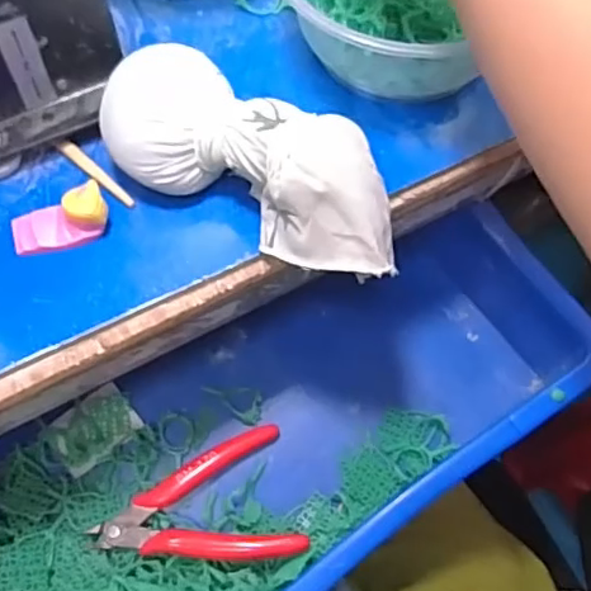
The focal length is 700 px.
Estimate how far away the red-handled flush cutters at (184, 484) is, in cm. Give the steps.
Endpoints: (87, 532), (309, 545)
Real size ≈ 12.8 cm
Apparent size = √((309 - 87)² + (545 - 532)²) = 222 px
Depth = focal length · real size / apparent size = 700 · 12.8 / 222 = 40.4 cm
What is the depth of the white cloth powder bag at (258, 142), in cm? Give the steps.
Endpoints: (103, 93), (390, 226)
Real size ≈ 14.1 cm
Apparent size = √((390 - 103)² + (226 - 93)²) = 316 px
Depth = focal length · real size / apparent size = 700 · 14.1 / 316 = 31.2 cm
